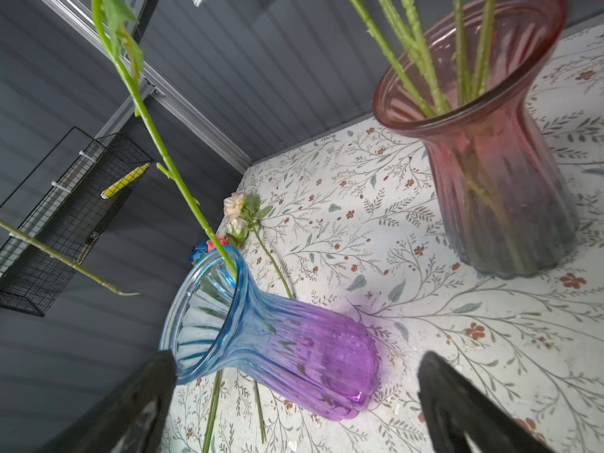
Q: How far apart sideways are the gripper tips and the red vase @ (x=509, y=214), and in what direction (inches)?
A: 6.5 to the right
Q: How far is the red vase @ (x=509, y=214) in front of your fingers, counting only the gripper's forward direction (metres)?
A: 0.112
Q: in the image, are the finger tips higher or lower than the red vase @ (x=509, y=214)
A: lower
